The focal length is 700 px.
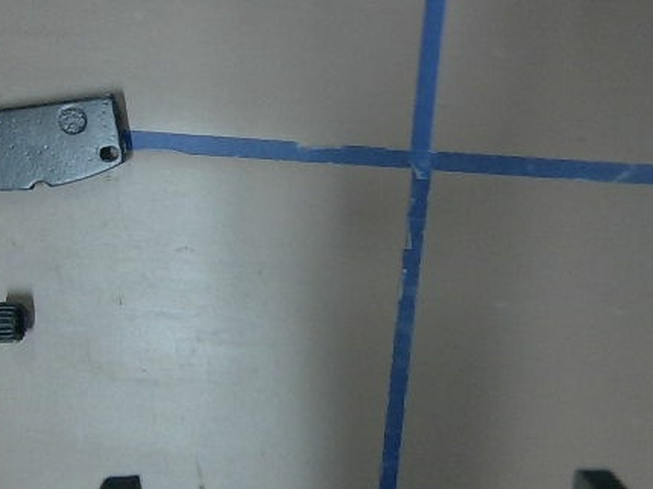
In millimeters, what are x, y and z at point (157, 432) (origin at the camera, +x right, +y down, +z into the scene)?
(-94, 104, 387)

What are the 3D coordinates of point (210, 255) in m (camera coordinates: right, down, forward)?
(-0.061, 0.006, 0.368)

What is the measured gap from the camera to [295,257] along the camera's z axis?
36.9cm

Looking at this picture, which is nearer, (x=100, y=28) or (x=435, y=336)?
(x=100, y=28)

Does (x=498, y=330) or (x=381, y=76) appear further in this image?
(x=498, y=330)

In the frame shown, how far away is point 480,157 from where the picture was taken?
0.361 metres

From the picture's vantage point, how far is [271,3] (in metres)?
0.343

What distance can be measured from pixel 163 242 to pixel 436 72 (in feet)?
0.540

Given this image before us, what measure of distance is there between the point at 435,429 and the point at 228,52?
228 mm

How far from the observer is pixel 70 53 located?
346 mm

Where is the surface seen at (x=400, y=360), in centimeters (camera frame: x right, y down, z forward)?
(3.9, 6.2, 38.2)

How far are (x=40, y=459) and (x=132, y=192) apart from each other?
0.529ft

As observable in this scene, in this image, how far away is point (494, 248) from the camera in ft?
1.216

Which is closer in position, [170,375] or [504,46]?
[504,46]

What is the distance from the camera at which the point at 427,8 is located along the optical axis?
34.6 centimetres

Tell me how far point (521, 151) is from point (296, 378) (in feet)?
0.551

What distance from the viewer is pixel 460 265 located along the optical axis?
37.2 cm

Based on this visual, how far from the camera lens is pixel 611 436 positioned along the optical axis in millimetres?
393

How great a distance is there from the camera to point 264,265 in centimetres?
37.0

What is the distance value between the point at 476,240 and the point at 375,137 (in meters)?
0.075

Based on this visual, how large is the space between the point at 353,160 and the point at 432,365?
119 millimetres
